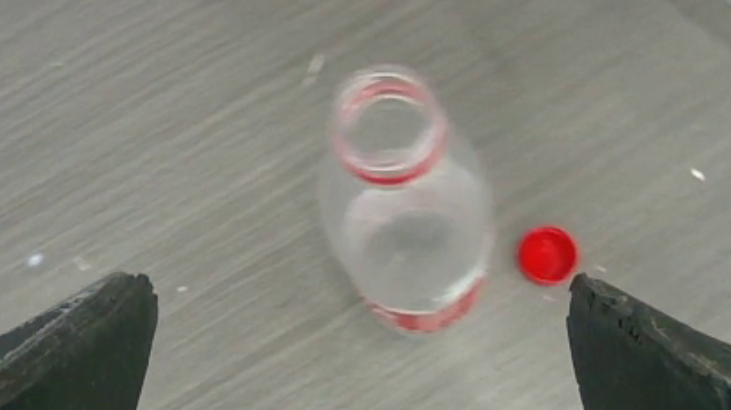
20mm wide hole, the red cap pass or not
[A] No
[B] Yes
A
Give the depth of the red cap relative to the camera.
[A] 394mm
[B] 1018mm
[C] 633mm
A
